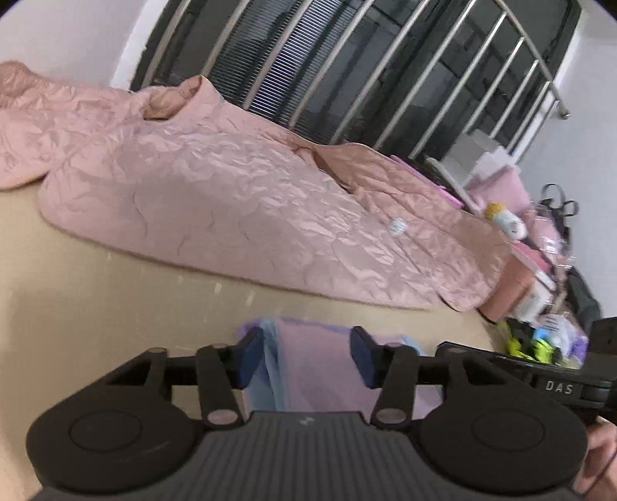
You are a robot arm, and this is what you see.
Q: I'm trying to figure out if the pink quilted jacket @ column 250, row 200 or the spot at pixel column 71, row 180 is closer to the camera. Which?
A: spot at pixel column 71, row 180
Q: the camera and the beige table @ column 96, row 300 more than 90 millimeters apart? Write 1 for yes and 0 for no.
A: 1
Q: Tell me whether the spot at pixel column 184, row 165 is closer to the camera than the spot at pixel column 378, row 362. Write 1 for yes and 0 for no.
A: 0
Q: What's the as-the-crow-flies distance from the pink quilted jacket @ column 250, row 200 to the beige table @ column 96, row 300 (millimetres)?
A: 237
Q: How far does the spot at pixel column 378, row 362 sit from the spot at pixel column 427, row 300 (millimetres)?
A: 318
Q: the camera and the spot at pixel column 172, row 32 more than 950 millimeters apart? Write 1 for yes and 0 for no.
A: 0
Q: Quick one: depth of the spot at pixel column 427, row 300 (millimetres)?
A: 386
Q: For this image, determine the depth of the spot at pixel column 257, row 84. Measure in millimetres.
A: 609
